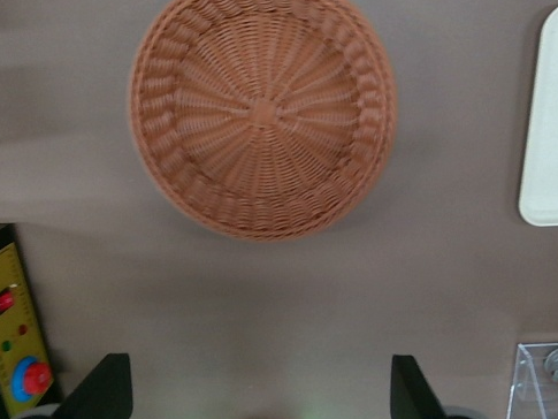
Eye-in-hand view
Is point (129, 195) located more distant from the camera compared to point (48, 351)?
Nope.

Calculate the distance from point (372, 123) to point (129, 195). Answer in inches.
12.7

How much distance separates the camera from point (503, 75) in inches?
20.3

Work out how far point (404, 261) is from the camera's viewpoint. Answer in inches.
23.7

